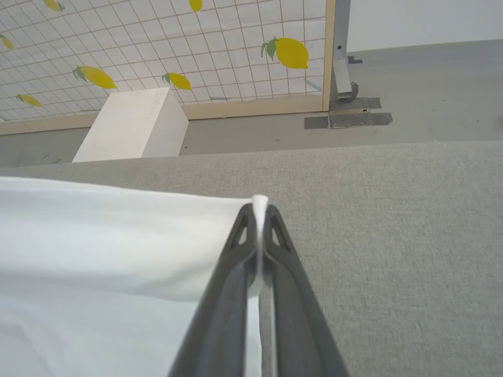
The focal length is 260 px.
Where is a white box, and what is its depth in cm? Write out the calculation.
Location: (135, 126)
Endpoints: (91, 126), (188, 120)
Size in pixels = √((188 - 91)² + (126 - 120)²) = 97 px
True size ≈ 29.3 cm
Depth = focal length · true size / size in pixels = 260 · 29.3 / 97 = 78.5 cm
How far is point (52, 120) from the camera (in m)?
1.01
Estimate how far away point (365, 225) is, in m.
0.23
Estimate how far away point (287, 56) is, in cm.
66.8
